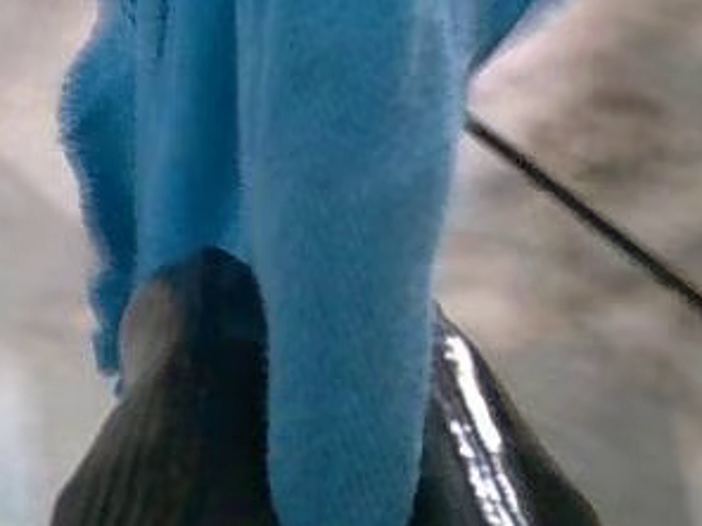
From the lens, the spot at [297, 22] is about 6.2 centimetres away.
The image puts the spot at [598, 335] at a depth of 100.0 centimetres.
Looking at the spot at [150, 219] and the spot at [323, 58], what sits nearer the lens is the spot at [323, 58].
